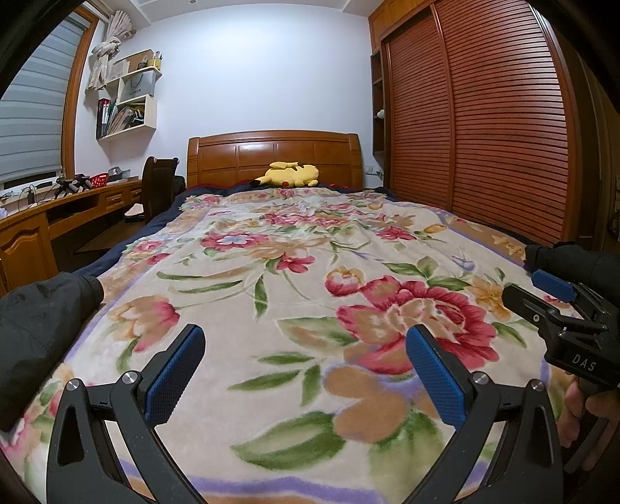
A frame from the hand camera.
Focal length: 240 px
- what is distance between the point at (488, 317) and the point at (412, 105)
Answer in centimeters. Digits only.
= 148.1
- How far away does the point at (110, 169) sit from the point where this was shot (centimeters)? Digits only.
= 146.8
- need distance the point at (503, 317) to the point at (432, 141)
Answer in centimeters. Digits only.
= 120.4
